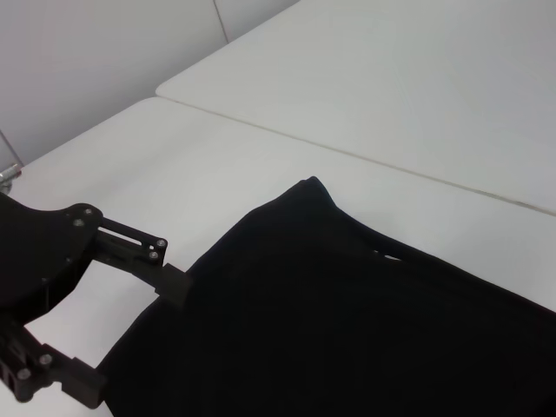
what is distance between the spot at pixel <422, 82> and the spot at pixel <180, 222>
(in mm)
About 313 mm
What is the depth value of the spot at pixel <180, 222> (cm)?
About 51.0 cm
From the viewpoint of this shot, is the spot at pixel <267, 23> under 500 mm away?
No
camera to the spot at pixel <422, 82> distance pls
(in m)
About 0.596 m
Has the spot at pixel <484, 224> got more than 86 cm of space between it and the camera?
No
